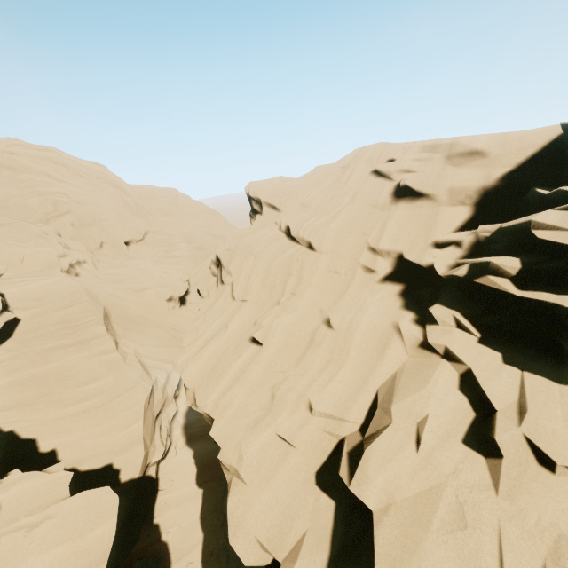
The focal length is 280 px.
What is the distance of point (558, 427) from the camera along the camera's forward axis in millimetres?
3064

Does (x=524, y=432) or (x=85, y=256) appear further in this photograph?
(x=85, y=256)

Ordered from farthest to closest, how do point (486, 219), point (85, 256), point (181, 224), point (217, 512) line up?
point (181, 224), point (85, 256), point (217, 512), point (486, 219)

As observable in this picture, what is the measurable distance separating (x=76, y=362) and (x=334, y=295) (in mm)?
15969

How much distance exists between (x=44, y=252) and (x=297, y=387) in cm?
2293

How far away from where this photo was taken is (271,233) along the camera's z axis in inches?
406

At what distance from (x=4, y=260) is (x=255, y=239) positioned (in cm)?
1947

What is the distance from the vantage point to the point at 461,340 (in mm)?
4812

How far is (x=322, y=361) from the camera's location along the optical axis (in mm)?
6199

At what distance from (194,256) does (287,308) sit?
31.0 metres

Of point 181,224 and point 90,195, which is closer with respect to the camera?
point 90,195

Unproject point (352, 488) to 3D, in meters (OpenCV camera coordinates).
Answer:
(0.87, 2.58, 3.59)

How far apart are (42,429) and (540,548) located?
1795cm

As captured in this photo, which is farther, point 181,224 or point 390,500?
point 181,224

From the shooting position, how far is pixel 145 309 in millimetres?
25328

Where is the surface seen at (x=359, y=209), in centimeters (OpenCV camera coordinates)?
(236, -231, 884)

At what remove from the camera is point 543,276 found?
13.5ft

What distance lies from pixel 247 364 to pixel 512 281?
17.8ft

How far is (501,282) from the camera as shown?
14.4ft

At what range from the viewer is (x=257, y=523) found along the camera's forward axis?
4355mm

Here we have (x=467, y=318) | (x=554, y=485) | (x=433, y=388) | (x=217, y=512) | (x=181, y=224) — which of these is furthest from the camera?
(x=181, y=224)

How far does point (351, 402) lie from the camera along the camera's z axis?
506cm

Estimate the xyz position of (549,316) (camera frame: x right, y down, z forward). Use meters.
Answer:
(3.70, 0.45, 3.95)
